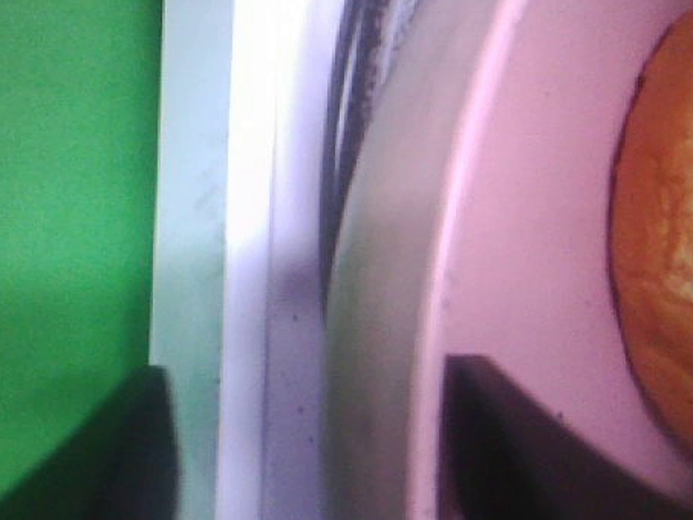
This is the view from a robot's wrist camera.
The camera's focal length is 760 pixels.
is the spot at pixel 60,378 further away than 330mm from cam
Write 1 for yes and 0 for no.
0
Could you work out the distance between the spot at pixel 387,32 and the spot at pixel 562,115? Measure in mm.
47mm
Ranking the spot at pixel 367,213 and the spot at pixel 562,115 by distance from the camera, which comes out farther?
the spot at pixel 562,115
Along the viewing direction, how far away is the spot at pixel 199,251? Measure in mm.
127mm
How far is the spot at pixel 224,9 from me, looking through this camera? Measure in mm.
120mm
